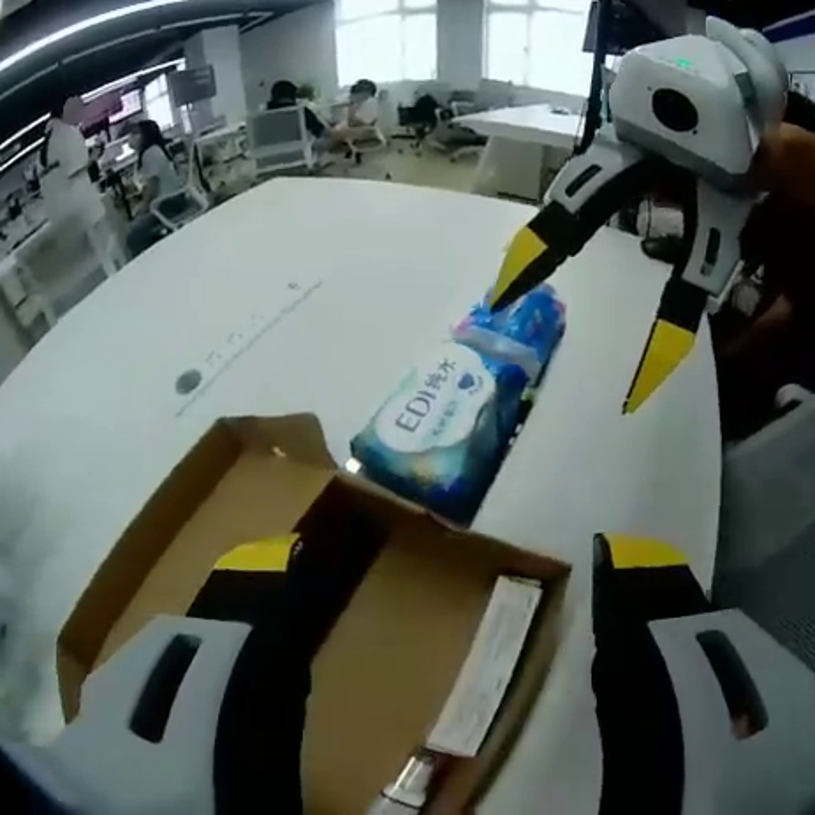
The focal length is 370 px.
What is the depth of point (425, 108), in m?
3.650
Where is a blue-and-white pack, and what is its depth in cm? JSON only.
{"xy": [442, 421], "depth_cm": 27.4}
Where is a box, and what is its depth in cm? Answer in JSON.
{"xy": [152, 578], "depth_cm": 20.9}
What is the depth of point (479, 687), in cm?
15.0
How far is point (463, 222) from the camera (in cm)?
66.3
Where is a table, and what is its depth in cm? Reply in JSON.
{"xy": [125, 393], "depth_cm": 36.8}
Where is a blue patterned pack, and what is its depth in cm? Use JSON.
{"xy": [518, 323], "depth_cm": 35.9}
